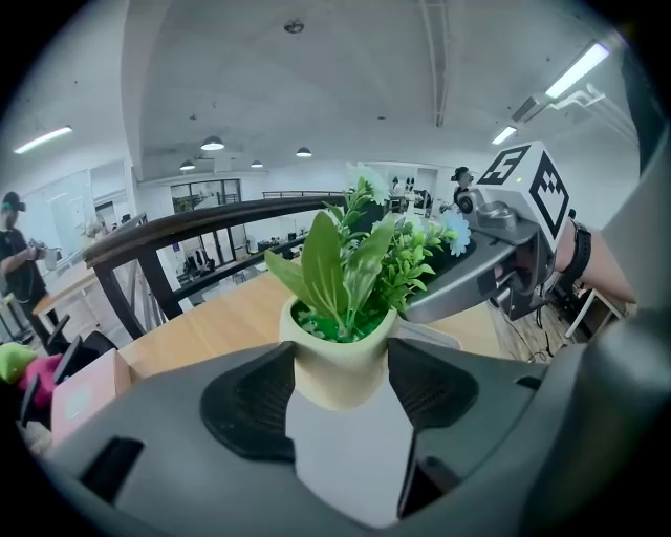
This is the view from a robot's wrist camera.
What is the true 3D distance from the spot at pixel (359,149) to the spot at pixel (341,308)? approximately 6.48 m
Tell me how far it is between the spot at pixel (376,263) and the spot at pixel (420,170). approximately 7.39 m
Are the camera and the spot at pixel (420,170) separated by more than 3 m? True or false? true
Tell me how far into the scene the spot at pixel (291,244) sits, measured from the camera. approximately 0.83 m
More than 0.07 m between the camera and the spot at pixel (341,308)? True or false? true
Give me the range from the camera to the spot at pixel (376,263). approximately 0.10 m
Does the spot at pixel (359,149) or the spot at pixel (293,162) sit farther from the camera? the spot at pixel (293,162)
